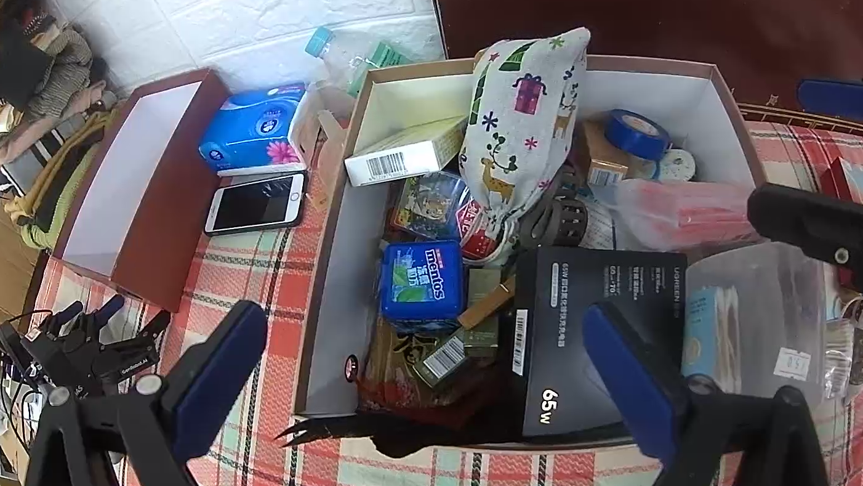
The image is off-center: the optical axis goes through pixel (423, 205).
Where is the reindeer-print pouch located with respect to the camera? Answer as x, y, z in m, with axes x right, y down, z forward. 0.056, -0.041, 0.221
